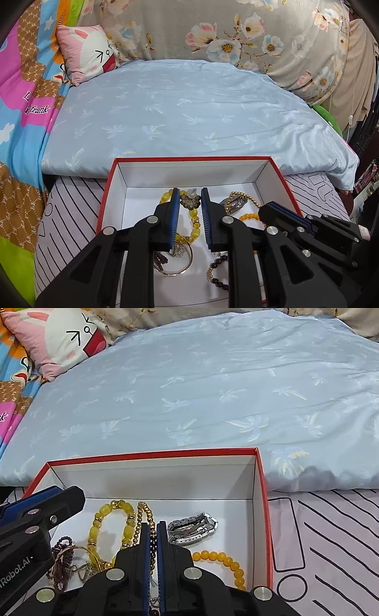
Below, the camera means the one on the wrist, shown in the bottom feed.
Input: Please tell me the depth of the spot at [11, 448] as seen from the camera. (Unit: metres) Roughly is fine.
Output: 0.33
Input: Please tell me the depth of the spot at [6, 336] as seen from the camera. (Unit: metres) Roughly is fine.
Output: 0.51
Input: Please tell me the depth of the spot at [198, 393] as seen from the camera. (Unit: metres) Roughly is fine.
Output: 0.34
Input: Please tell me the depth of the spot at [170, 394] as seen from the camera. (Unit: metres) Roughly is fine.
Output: 0.35
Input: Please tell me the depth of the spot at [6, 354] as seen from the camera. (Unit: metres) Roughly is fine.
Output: 0.49
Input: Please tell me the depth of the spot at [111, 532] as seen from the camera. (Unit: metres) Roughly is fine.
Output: 0.22
